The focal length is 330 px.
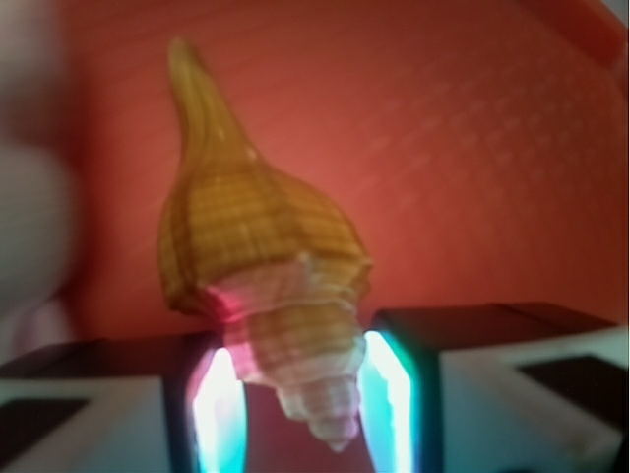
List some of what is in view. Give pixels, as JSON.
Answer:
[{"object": "shell", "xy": [261, 255]}]

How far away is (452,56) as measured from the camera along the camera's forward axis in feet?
0.338
